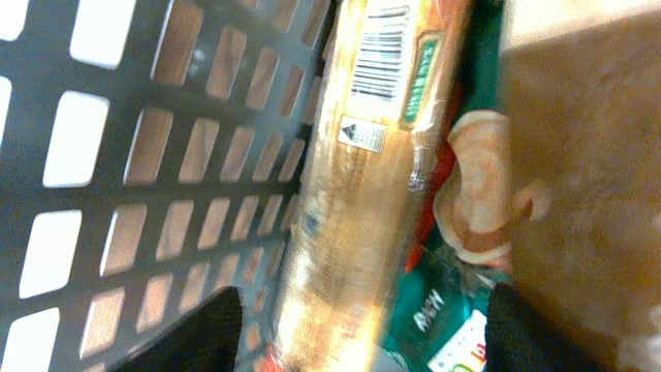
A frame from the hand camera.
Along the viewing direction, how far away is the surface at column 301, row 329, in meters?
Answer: 0.164 meters.
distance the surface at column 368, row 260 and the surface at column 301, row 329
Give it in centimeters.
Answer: 5.4 centimeters.
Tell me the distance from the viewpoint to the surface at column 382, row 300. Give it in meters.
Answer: 0.145 meters.
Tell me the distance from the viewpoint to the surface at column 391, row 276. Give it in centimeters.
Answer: 14.3 centimeters.
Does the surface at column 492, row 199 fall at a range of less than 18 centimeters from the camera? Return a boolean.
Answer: True
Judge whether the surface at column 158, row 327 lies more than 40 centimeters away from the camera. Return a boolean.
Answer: False
